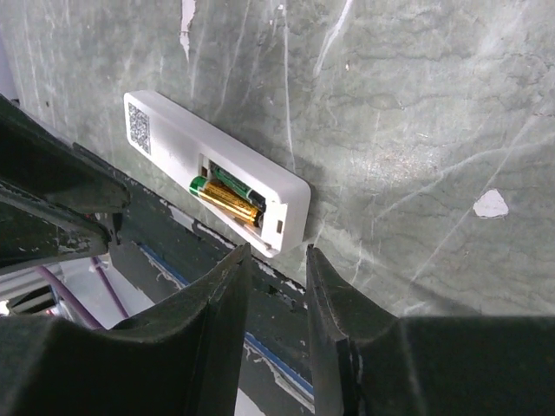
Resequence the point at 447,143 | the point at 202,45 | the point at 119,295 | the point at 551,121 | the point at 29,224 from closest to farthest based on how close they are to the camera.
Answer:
the point at 551,121 < the point at 447,143 < the point at 29,224 < the point at 202,45 < the point at 119,295

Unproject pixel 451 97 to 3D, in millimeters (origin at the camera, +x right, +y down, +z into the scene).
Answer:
(53, -34, 113)

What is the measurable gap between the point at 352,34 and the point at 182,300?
10.5cm

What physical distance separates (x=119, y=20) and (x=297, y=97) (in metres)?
0.177

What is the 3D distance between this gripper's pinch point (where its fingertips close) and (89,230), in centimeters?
7.6

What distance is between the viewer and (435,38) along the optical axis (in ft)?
0.364

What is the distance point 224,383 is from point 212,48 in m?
0.162

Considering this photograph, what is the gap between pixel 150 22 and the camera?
0.758 feet

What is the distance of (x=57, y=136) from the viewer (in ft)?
1.541

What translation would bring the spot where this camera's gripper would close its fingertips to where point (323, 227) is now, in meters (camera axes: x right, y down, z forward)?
(0.021, -0.009, 0.021)

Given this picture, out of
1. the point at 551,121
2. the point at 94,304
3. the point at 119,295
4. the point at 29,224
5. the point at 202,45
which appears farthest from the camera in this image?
the point at 94,304

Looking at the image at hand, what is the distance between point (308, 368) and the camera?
8.24 inches

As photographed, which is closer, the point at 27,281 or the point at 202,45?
the point at 202,45

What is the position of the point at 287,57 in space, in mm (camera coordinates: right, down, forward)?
(4, -63, 157)

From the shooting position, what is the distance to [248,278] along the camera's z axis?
0.140m

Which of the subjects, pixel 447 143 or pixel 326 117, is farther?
pixel 326 117

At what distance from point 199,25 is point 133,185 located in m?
0.173

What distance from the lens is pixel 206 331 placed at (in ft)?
0.247

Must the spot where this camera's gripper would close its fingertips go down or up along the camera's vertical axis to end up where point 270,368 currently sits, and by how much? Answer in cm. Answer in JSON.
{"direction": "down", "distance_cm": 8.0}

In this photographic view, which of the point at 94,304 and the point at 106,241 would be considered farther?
the point at 94,304

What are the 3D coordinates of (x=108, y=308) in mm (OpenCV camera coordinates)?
(-226, 134, 512)

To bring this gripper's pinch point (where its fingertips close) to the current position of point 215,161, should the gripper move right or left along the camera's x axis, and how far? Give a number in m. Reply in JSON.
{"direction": "left", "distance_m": 0.030}

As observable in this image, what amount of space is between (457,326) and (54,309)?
3.277 ft

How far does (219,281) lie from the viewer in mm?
104

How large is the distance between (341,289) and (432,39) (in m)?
0.080

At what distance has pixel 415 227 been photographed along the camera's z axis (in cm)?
13.4

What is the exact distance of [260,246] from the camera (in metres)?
0.174
